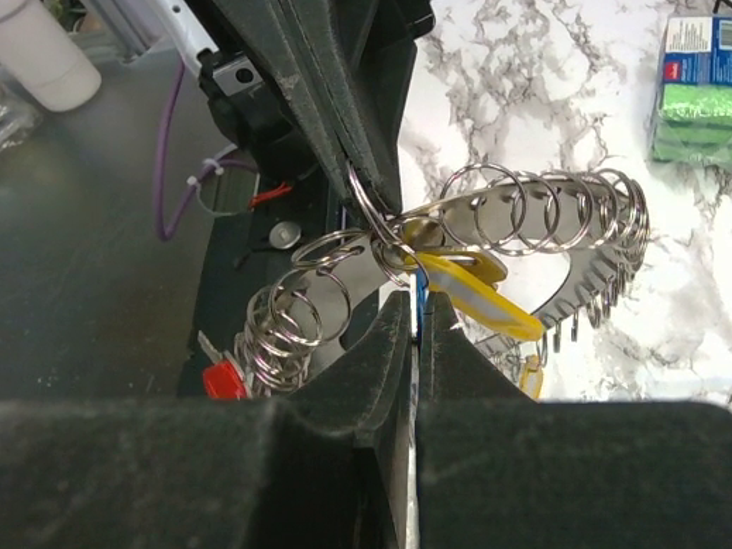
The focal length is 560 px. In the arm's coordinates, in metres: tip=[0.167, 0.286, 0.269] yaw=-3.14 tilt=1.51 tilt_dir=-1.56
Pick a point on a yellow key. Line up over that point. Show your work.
Yellow key: at (470, 292)
Where the gripper would land: (490, 497)
Offset right in the image ≈ 0.012 m (as if seen from straight overhead; perspective puts the point's pixel left of the landing spot)
Offset up in the image ≈ 0.010 m
Image right, in the arm's axes = (cos(yaw), sin(yaw)) = (cos(-3.14), sin(-3.14)) = (-1.000, -0.002)
Image up, in the arm's axes = (-sin(yaw), cos(yaw)) = (0.002, -1.000)
Move = offset right × image right + offset up × image up = 0.012 × (-1.000, -0.002) + 0.010 × (0.002, -1.000) = (-0.012, -0.010) m
New position = tip + move = (0.167, 0.286) + (-0.012, -0.010) = (0.155, 0.276) m
Distance to move = √((-0.012)² + (-0.010)²) = 0.016 m
Lined up before the move (within 0.02 m)? 0.016 < 0.02, so yes
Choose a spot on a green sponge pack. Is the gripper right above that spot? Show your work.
Green sponge pack: at (708, 95)
Where the gripper would land: (490, 497)
Offset right in the image ≈ 0.193 m
Offset up in the image ≈ 0.273 m
Image right, in the arm's axes = (cos(yaw), sin(yaw)) = (cos(-3.14), sin(-3.14)) = (-1.000, -0.002)
Image up, in the arm's axes = (-sin(yaw), cos(yaw)) = (0.002, -1.000)
Move = offset right × image right + offset up × image up = 0.193 × (-1.000, -0.002) + 0.273 × (0.002, -1.000) = (-0.192, -0.273) m
New position = tip + move = (0.167, 0.286) + (-0.192, -0.273) = (-0.025, 0.013) m
Distance to move = √((-0.192)² + (-0.273)²) = 0.334 m
Lined up (within 0.02 m)? 0.334 ≥ 0.02, so no
